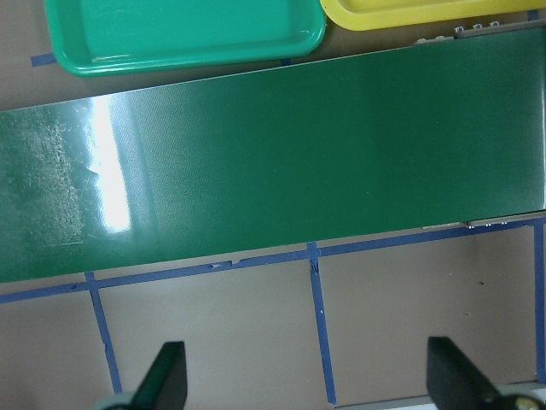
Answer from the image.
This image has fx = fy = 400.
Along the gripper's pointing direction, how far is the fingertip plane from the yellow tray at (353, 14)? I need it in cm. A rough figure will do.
The yellow tray at (353, 14) is 21cm ahead.
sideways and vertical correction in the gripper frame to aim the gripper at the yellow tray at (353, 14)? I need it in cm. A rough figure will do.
Shift 6cm right and 20cm up.
